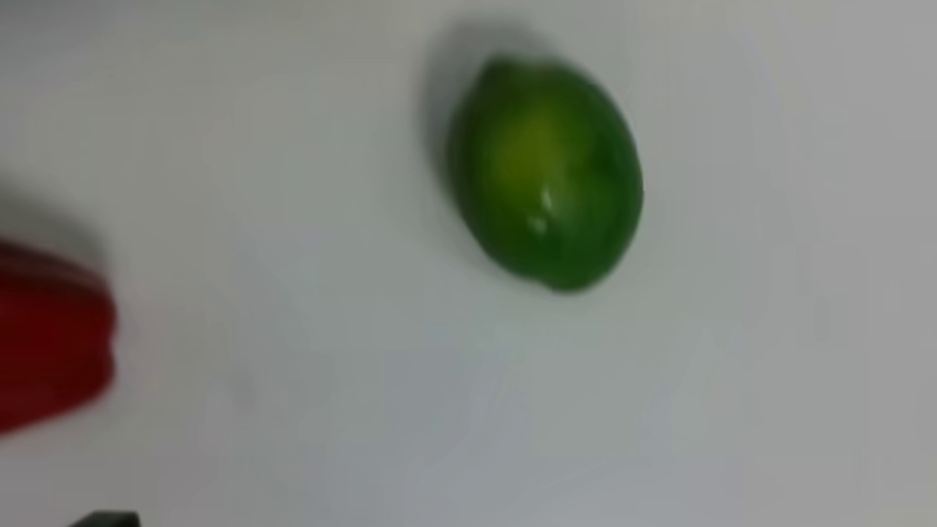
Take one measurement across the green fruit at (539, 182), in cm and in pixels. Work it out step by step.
True size ≈ 6.8 cm
Edges: (494, 261), (595, 85)
Size in the image = √((595 - 494)² + (261 - 85)²) = 203 px
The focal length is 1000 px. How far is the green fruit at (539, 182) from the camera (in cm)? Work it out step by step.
Depth = focal length · true size / size in the image = 1000 · 6.8 / 203 = 33.5 cm
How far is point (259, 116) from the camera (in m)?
0.370
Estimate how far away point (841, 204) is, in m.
0.413
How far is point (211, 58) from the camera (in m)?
0.366
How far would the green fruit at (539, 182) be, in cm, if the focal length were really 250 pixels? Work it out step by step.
Depth = focal length · true size / size in the image = 250 · 6.8 / 203 = 8.4 cm
